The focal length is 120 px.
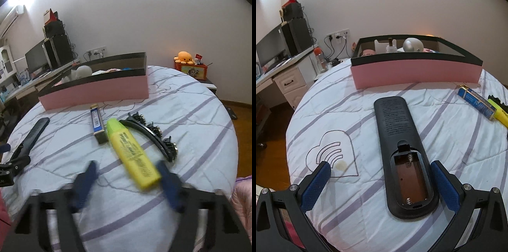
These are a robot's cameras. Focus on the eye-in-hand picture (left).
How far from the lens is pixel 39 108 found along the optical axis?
299 mm

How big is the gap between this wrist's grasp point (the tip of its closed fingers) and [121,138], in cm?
3.1

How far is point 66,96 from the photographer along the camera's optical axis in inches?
9.65

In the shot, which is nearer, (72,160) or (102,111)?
(72,160)

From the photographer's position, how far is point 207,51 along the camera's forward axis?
91.6 cm

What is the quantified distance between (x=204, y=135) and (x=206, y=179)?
6.3cm

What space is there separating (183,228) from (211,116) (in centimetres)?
17.2

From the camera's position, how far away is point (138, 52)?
112.5 cm

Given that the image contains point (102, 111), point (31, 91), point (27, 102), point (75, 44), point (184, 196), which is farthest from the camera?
point (27, 102)

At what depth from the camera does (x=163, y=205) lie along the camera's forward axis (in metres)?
0.083

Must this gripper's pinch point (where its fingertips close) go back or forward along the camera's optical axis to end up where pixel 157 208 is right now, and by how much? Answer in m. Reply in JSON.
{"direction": "back", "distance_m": 0.045}

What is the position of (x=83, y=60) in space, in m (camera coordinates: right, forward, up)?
(-0.531, 1.260, 0.813)

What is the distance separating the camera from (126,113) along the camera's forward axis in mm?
192

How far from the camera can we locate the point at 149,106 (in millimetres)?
197

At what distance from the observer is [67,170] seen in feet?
0.422

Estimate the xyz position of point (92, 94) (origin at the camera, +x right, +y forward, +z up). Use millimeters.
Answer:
(-69, 235, 64)

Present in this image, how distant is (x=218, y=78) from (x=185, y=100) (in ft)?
4.868

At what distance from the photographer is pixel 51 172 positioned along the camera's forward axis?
5.06 inches

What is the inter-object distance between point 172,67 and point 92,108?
1.300 metres

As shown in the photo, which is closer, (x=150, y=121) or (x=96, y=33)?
(x=150, y=121)

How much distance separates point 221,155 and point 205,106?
0.102 meters

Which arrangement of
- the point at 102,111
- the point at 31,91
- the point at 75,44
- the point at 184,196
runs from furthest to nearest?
the point at 75,44 > the point at 31,91 > the point at 102,111 > the point at 184,196

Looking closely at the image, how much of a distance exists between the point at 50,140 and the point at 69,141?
0.155 feet

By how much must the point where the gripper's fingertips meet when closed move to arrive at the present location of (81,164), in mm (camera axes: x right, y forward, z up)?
(-55, 6, -2)

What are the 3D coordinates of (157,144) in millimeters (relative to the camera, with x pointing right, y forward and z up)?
(35, 126, -20)

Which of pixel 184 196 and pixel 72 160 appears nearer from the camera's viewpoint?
pixel 184 196

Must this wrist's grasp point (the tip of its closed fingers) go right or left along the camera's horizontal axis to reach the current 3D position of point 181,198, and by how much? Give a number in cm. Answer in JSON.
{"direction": "right", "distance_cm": 3.6}
